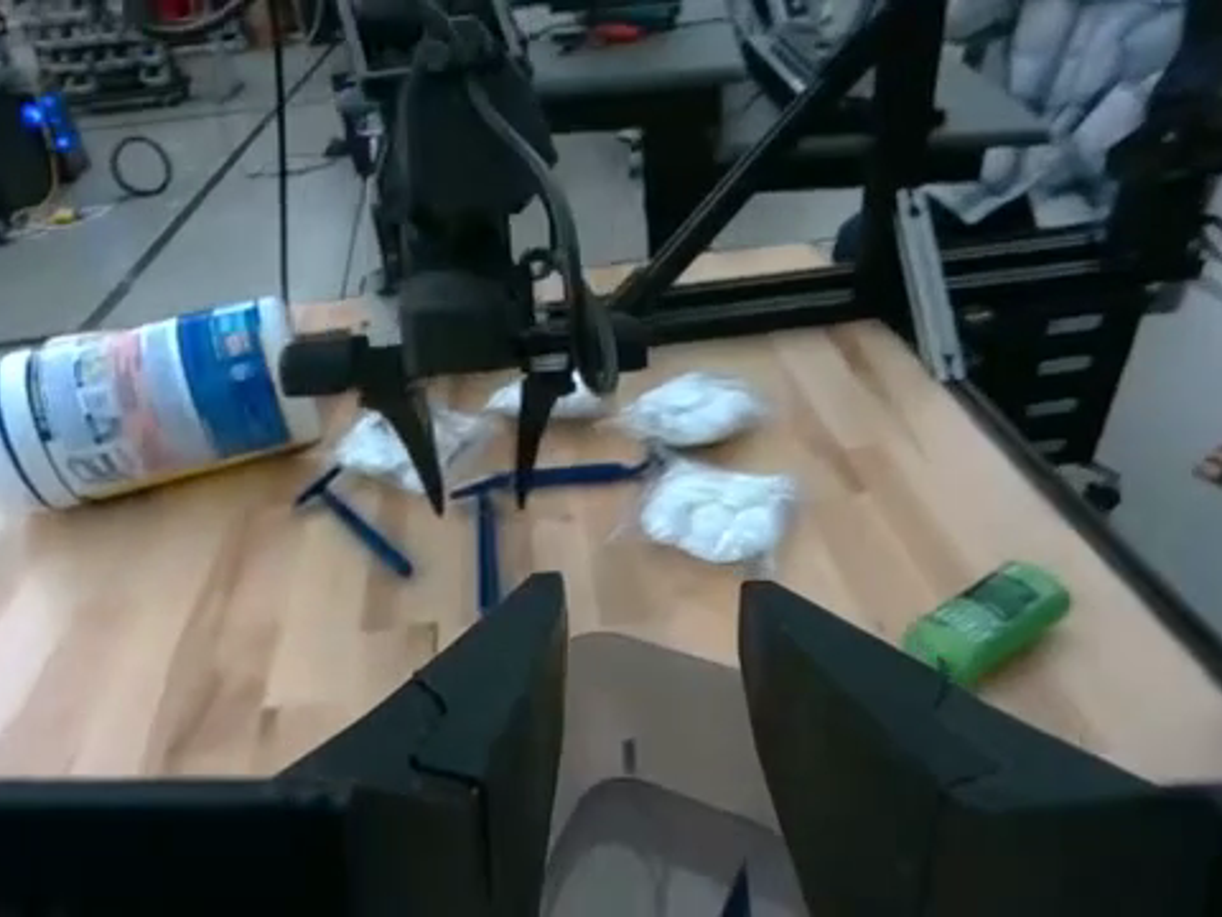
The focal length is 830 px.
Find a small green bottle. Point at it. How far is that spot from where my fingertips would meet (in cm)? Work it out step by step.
Where the fingertips would meet: at (654, 610), depth ≈ 11.0 cm
Small green bottle: at (986, 625), depth ≈ 38.0 cm
Forward = object depth - fingertip depth = 38.0 - 11.0 = 27.0 cm
Right of the fingertips ≈ 17.9 cm
Down from the fingertips ≈ 5.5 cm
Total distance = √(forward² + right² + down²) = √(27.0² + 17.9² + 5.5²) = 32.9 cm
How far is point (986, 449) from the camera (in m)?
0.53
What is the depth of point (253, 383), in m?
0.54
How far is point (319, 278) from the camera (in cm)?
302.5
